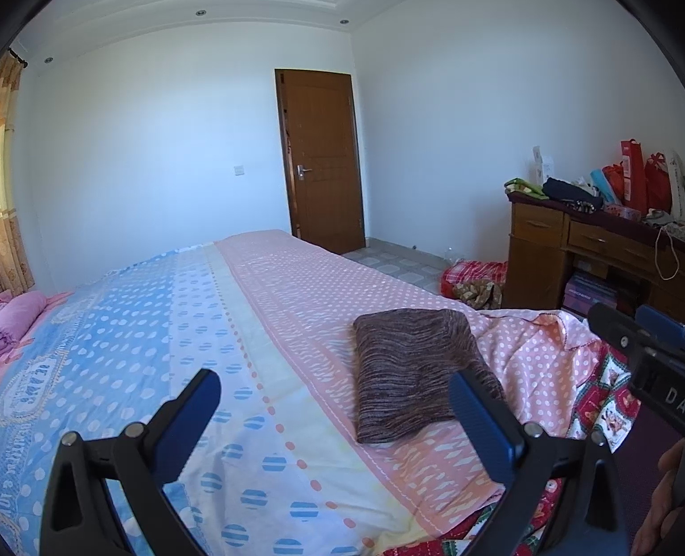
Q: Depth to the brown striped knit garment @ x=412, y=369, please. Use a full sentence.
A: The range from the camera to the brown striped knit garment @ x=412, y=369 is 14.1 inches.
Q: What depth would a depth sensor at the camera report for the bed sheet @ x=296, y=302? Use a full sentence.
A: The bed sheet @ x=296, y=302 lies at roughly 23.7 inches from the camera.
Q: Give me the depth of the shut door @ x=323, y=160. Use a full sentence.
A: From the lens, the shut door @ x=323, y=160 is about 96.3 inches away.
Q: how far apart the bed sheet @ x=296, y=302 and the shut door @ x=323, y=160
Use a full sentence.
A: The distance separating the bed sheet @ x=296, y=302 and the shut door @ x=323, y=160 is roughly 86.4 inches.
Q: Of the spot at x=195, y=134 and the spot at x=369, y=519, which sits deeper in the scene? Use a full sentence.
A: Of the spot at x=195, y=134 and the spot at x=369, y=519, the one farther from the camera is the spot at x=195, y=134.
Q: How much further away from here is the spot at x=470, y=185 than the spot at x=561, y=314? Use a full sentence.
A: The difference in camera distance, the spot at x=470, y=185 minus the spot at x=561, y=314, is 58.1 inches.
